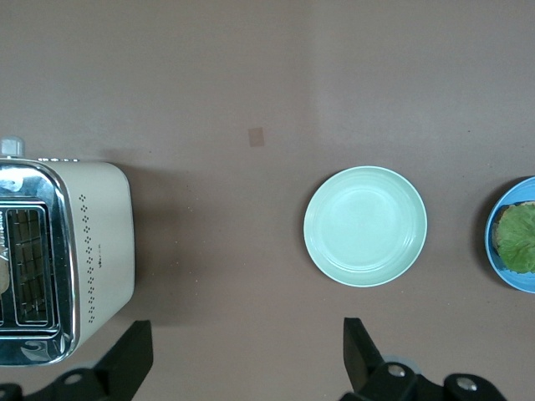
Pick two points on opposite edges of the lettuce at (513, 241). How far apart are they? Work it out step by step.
Real size ≈ 10.6 cm
Edges: (513, 205), (513, 271)
Apparent size = 271 - 205 = 66 px
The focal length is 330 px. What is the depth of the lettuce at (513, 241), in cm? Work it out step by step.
Depth = focal length × real size / apparent size = 330 × 10.6 / 66 = 53.0 cm
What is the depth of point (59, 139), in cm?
53.2
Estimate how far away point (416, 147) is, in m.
0.527
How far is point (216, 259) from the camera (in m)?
0.554
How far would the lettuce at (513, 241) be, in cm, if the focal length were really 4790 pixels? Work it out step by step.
Depth = focal length × real size / apparent size = 4790 × 10.6 / 66 = 769.3 cm
